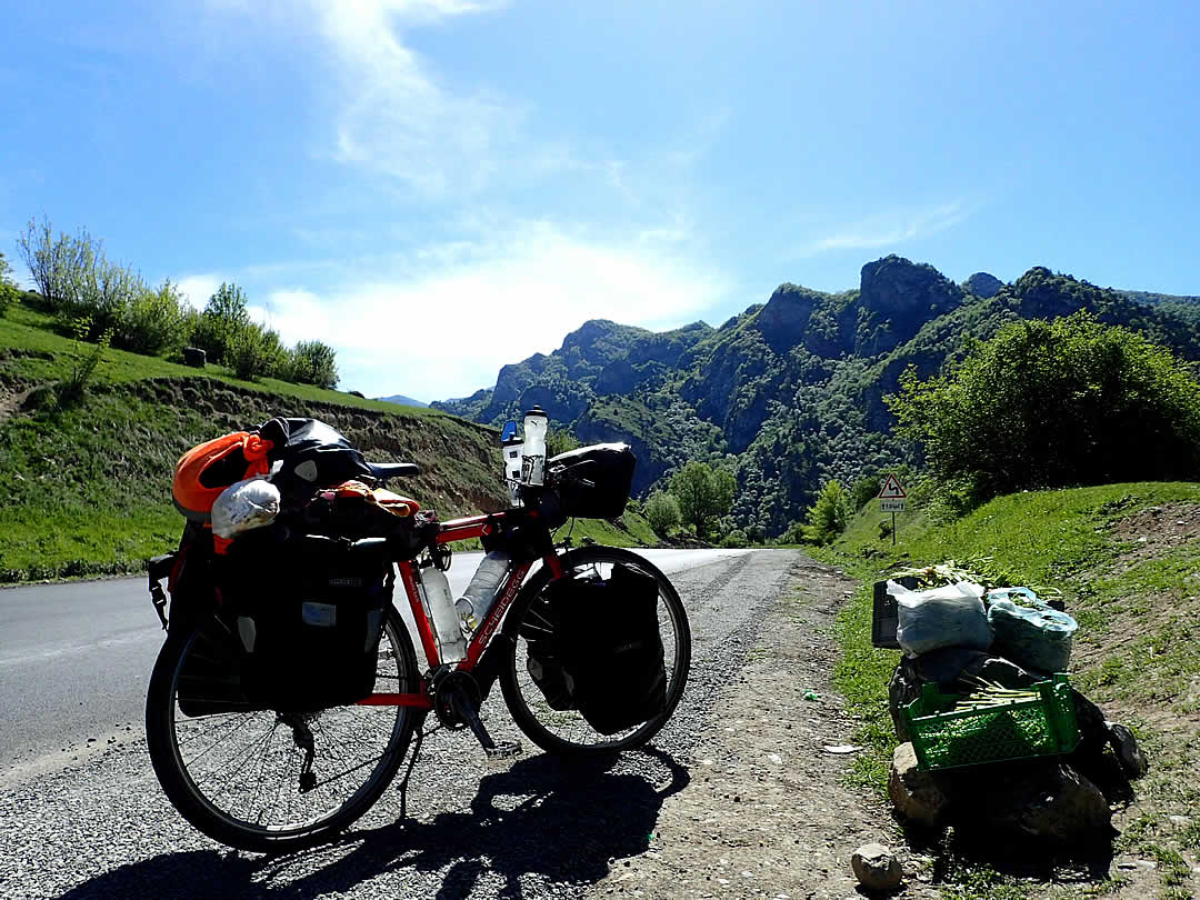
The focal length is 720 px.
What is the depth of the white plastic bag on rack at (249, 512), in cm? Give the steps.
Endpoints: (210, 519), (280, 493)
Real size ≈ 29.4 cm
Apparent size = sqrt((280 - 210)^2 + (519 - 493)^2) = 75 px
Depth = focal length * real size / apparent size = 720 * 29.4 / 75 = 282.2 cm
